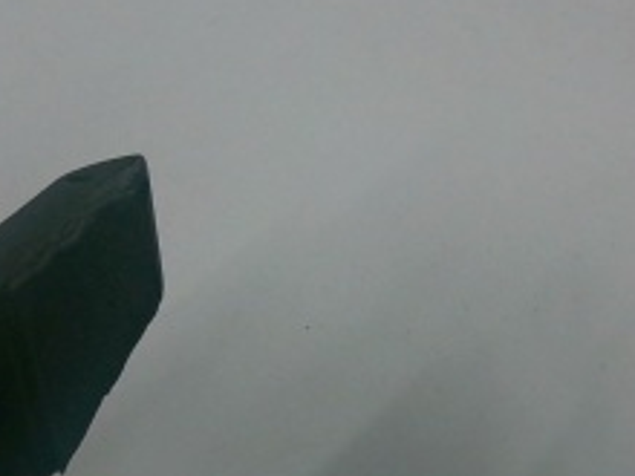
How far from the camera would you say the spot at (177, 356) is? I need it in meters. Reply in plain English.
The spot at (177, 356) appears at a camera distance of 0.153 m.
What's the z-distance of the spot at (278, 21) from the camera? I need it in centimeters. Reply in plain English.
The depth of the spot at (278, 21) is 23.0 cm.
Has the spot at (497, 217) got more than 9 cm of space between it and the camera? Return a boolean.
true
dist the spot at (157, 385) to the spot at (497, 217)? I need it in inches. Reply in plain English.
A string stretched from the spot at (157, 385) to the spot at (497, 217) would measure 3.7 in.
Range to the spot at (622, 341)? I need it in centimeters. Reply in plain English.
In this image, the depth of the spot at (622, 341) is roughly 13.8 cm.
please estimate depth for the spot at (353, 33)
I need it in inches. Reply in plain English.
Along the camera's viewing axis, the spot at (353, 33) is 8.7 in out.
